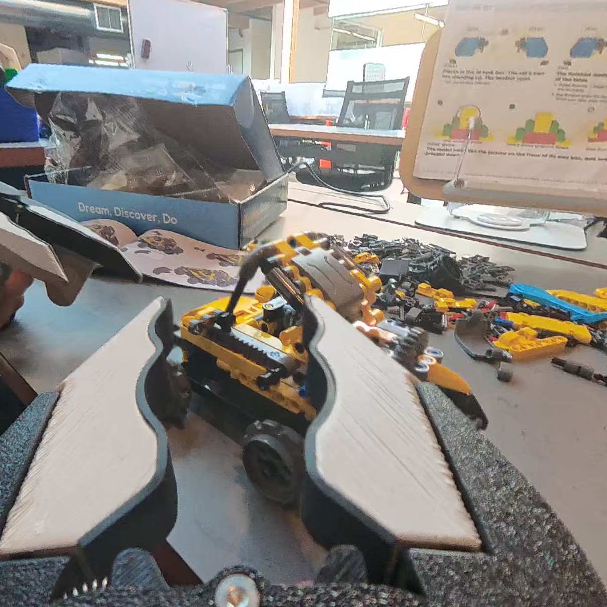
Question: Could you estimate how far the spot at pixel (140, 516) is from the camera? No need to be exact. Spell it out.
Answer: Six centimetres

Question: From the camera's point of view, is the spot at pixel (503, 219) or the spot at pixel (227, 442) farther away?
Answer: The spot at pixel (503, 219)

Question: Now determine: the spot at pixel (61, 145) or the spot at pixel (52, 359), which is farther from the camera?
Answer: The spot at pixel (61, 145)

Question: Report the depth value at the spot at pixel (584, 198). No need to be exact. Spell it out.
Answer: Fifty-six centimetres

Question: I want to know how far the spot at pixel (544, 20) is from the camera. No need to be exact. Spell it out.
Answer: Sixty-one centimetres

